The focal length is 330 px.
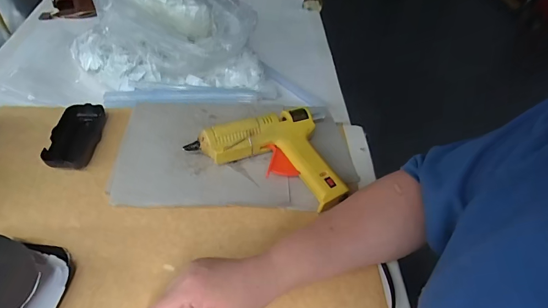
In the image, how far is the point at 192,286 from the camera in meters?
0.282

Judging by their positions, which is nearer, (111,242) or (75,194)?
(111,242)

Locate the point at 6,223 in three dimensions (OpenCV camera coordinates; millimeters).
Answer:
(-299, 78, 369)

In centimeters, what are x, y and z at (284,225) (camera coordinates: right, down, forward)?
(1.2, 8.6, 39.9)

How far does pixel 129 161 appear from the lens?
442 millimetres

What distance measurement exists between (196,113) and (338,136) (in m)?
0.224

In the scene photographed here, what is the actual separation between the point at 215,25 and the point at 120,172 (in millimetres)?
400

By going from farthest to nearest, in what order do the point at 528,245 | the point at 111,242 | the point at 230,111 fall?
the point at 230,111
the point at 111,242
the point at 528,245

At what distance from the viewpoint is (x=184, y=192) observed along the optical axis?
412 millimetres

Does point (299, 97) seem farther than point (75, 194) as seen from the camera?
Yes

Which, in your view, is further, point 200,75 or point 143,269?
point 200,75

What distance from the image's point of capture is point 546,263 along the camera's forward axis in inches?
7.88

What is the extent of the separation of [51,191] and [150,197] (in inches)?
4.67

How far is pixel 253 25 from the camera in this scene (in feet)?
2.209

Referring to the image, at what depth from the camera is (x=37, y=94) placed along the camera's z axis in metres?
0.602

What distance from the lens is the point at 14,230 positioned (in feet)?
1.201

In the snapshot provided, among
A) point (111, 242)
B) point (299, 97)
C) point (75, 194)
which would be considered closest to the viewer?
point (111, 242)

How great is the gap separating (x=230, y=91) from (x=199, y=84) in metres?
0.058

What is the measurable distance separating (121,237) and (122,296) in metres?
0.066

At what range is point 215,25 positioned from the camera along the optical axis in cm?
68.8

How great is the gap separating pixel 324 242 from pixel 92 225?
26.7 cm

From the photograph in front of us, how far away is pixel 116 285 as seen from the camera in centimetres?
34.1

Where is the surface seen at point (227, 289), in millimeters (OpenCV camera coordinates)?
(-41, 120, 291)
